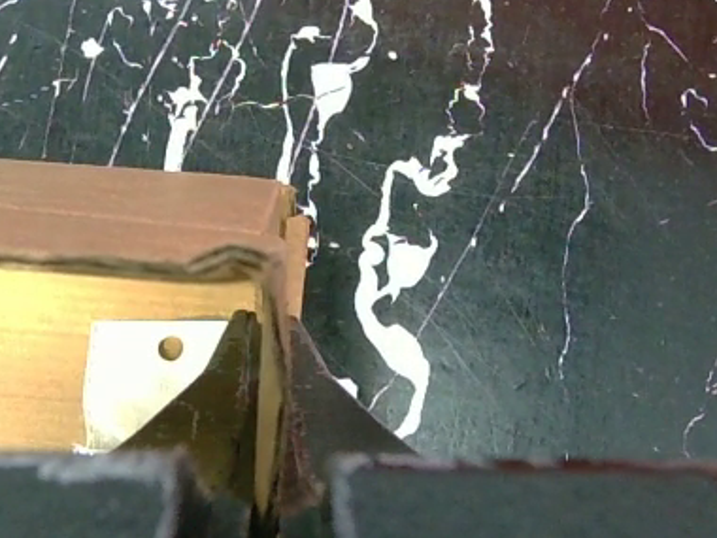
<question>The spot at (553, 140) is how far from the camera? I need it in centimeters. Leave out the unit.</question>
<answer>24.4</answer>
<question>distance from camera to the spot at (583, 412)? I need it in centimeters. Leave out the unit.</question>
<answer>23.5</answer>
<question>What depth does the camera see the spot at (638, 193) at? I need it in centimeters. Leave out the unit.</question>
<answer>24.5</answer>
